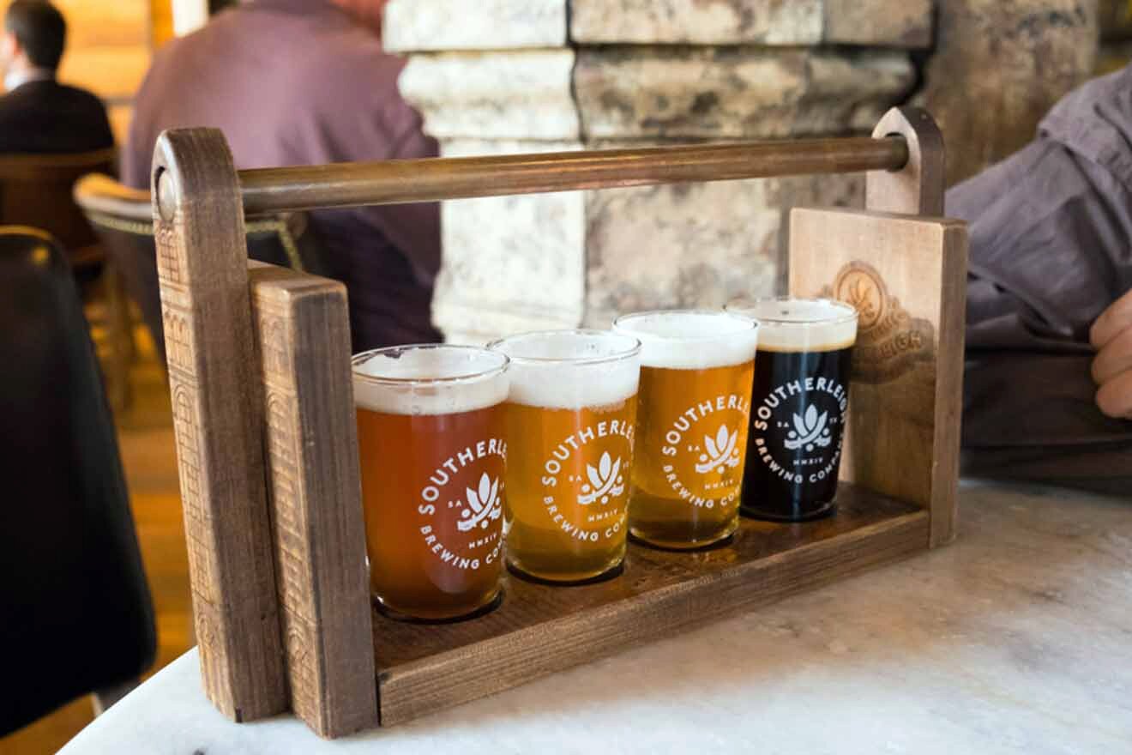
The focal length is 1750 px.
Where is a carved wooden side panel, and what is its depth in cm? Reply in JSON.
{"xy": [218, 424], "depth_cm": 59.3}
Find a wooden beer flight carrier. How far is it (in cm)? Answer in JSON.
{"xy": [311, 449], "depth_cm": 58.4}
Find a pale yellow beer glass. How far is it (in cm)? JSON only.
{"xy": [569, 450], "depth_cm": 65.0}
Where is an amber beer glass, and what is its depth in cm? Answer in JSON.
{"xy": [432, 475], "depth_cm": 62.0}
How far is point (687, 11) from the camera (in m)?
0.966
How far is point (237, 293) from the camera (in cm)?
59.1
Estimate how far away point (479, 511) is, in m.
0.633
